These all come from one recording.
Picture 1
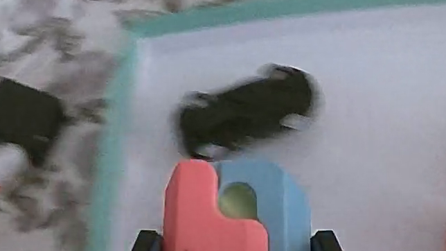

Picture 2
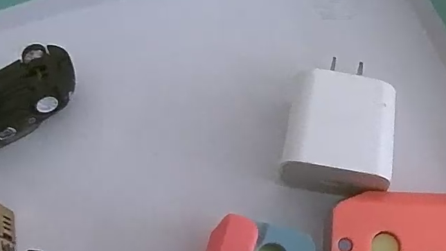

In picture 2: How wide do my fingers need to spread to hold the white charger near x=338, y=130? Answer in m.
0.040 m

